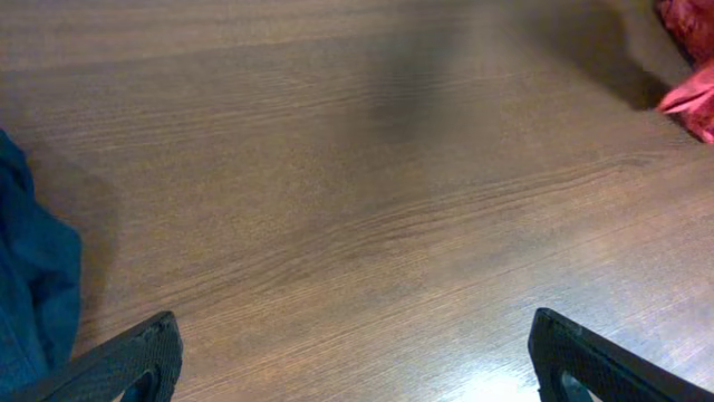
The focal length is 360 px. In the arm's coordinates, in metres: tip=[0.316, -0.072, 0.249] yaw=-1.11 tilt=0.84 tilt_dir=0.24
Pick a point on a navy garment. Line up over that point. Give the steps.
Navy garment: at (40, 246)
Going straight down, the gripper lands at: (288, 333)
Offset right in the picture ≈ -0.195 m
Offset up in the picture ≈ 0.060 m
Picture right, in the arm's axes = (cos(yaw), sin(yaw)) = (cos(-1.11), sin(-1.11)) = (0.445, -0.896)
Picture up, in the arm's axes = (-sin(yaw), cos(yaw)) = (0.896, 0.445)
Move = offset right * picture right + offset up * picture up = -0.195 * (0.445, -0.896) + 0.060 * (0.896, 0.445) = (-0.033, 0.201) m
New position = tip + move = (0.316, -0.072) + (-0.033, 0.201) = (0.283, 0.129) m
Length of the move = sqrt((-0.033)^2 + 0.201^2) = 0.204 m
Already lined up (within 0.02 m)? 0.204 >= 0.02, so no
